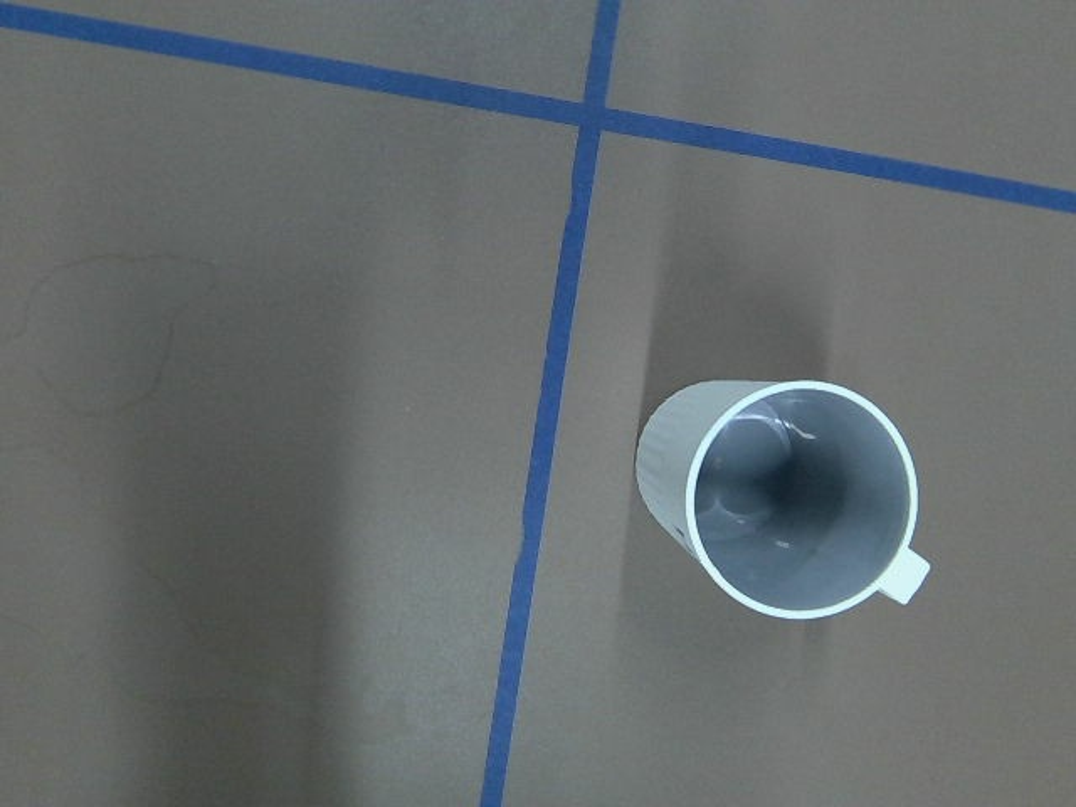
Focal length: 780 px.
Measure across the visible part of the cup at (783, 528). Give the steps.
True span ≈ 8.7 cm
Endpoints: (764, 382), (795, 619)
Span in the image = √((795 - 764)² + (619 - 382)²) = 239 px
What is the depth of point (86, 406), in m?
0.34
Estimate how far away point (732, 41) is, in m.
0.35
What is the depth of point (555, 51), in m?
0.35
